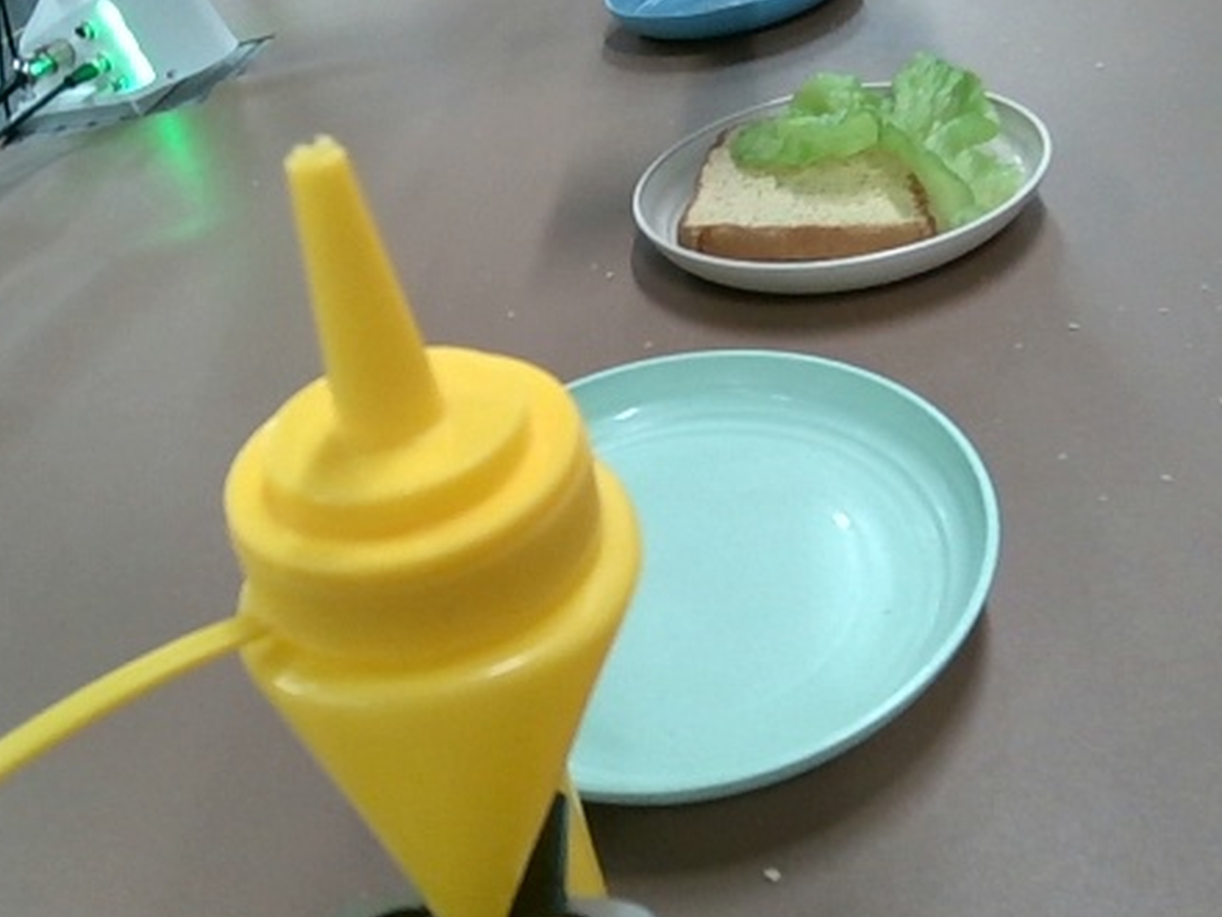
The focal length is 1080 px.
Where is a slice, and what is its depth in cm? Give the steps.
Location: (837, 209)
Edges: (695, 190), (934, 223)
Size in the image = √((934 - 695)² + (223 - 190)²) = 241 px
True size ≈ 11.5 cm
Distance from the camera = focal length × true size / size in the image = 1080 × 11.5 / 241 = 51.5 cm
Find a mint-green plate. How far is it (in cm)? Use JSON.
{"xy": [817, 515], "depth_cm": 36.1}
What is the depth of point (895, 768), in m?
0.288
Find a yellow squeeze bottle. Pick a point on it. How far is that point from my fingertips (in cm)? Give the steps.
Where the fingertips would meet: at (516, 857), depth ≈ 16.4 cm
Yellow squeeze bottle: at (429, 523), depth ≈ 9.6 cm
Ahead = object depth - fingertip depth = 9.6 - 16.4 = -6.8 cm
Right of the fingertips ≈ -0.3 cm
Down from the fingertips ≈ -5.5 cm
Total distance = √(ahead² + right² + down²) = √((-6.8)² + (-0.3)² + (-5.5)²) = 8.8 cm
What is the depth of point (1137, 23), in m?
0.643
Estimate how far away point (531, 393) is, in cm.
10.6
